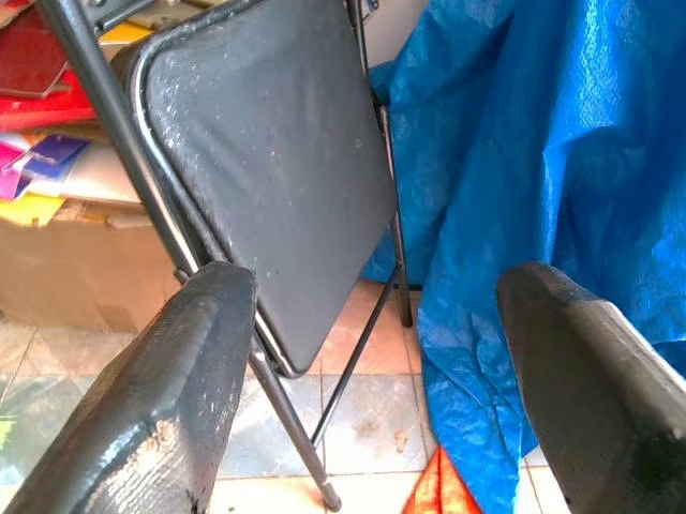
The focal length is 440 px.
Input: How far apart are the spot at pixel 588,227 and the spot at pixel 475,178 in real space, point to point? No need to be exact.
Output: Just about 17 centimeters.
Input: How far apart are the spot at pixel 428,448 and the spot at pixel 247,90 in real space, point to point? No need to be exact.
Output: Just about 69 centimeters.
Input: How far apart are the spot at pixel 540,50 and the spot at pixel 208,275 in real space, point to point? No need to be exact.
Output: Just about 55 centimeters.
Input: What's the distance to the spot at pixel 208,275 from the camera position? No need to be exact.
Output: Around 9 centimeters.
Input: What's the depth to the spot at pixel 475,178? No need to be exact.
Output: Somewhere near 67 centimeters.
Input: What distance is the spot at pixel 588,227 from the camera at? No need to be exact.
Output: Its depth is about 59 centimeters.
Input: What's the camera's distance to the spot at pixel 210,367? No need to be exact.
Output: 7 centimeters, roughly.
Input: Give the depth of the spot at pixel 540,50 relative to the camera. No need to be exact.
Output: Roughly 51 centimeters from the viewpoint.
